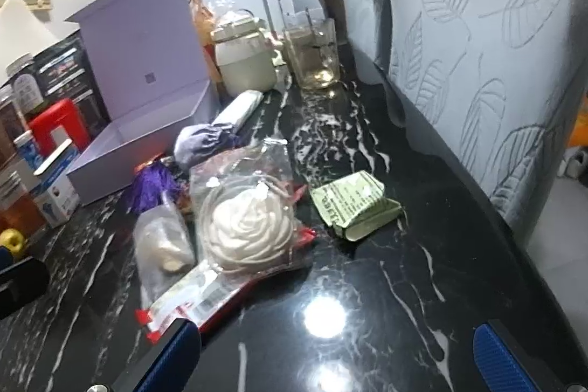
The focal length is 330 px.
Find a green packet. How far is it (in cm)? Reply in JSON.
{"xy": [354, 206], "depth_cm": 23.8}
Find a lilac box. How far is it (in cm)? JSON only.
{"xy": [145, 53], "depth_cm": 47.6}
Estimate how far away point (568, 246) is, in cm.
106.3
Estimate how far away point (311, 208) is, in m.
0.274
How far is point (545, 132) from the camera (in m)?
0.231
